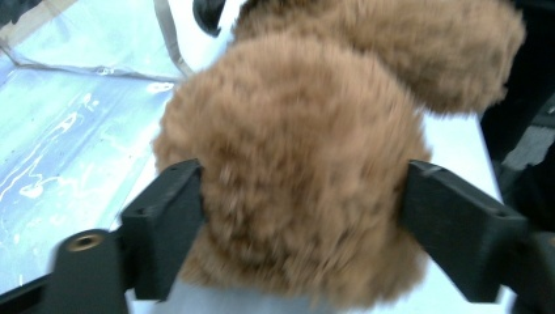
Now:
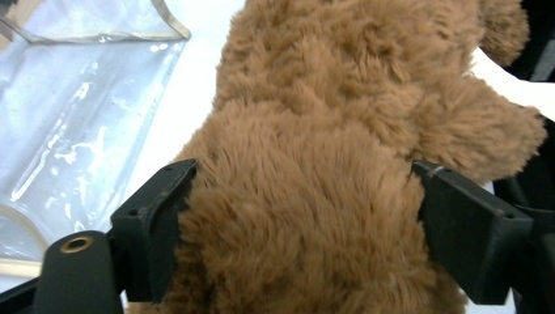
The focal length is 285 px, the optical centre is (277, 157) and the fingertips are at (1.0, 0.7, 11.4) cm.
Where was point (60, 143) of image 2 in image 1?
[29, 177]
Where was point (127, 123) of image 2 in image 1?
[115, 164]
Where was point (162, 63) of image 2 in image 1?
[164, 104]
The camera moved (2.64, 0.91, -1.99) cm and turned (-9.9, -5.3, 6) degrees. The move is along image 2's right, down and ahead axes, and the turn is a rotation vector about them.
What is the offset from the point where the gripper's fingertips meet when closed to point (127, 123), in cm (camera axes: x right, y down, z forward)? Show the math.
Same point in image 1: (115, 164)
Lens distortion: small
With the camera's turn undone = (115, 164) rotated by (9.9, 5.3, -6) degrees = (146, 130)
Disparity in x = 146 - 127 = 19 px
Pixels from centre = 146 - 277 = -131 px
Depth = (focal length * move right - pixels from centre * move ahead) / disparity = (285 * 2.64 - (-131) * (-1.99)) / 19 = (752.4 - 260.69) / 19 = 491.71 / 19 = 25.9 cm
Right of the camera = (x - centre x) * depth / focal length = (127 - 277) * 25.9 / 285 = -13.6 cm
Down from the camera = (y - centre y) * depth / focal length = (123 - 157) * 25.9 / 285 = -3.1 cm
Offset = (right, down, depth) - fingertips = (-13.6, -3.1, 25.9) - (1.0, 0.7, 11.4) = (-14.6, -3.8, 14.5) cm
Is that point where the fingertips would close? no
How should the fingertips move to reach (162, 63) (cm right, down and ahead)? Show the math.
Same point in image 1: (164, 104)
Lens distortion: small
With the camera's turn undone = (164, 104) rotated by (9.9, 5.3, -6) degrees = (182, 65)
Disparity in x = 182 - 162 = 20 px
Pixels from centre = 182 - 277 = -95 px
Depth = (focal length * move right - pixels from centre * move ahead) / disparity = (285 * 2.64 - (-95) * (-1.99)) / 20 = (752.4 - 189.05) / 20 = 563.35 / 20 = 28.2 cm
Right of the camera = (x - centre x) * depth / focal length = (162 - 277) * 28.2 / 285 = -11.4 cm
Down from the camera = (y - centre y) * depth / focal length = (63 - 157) * 28.2 / 285 = -9.3 cm
Offset = (right, down, depth) - fingertips = (-11.4, -9.3, 28.2) - (1.0, 0.7, 11.4) = (-12.4, -10.0, 16.8) cm
Is that point where the fingertips would close? no
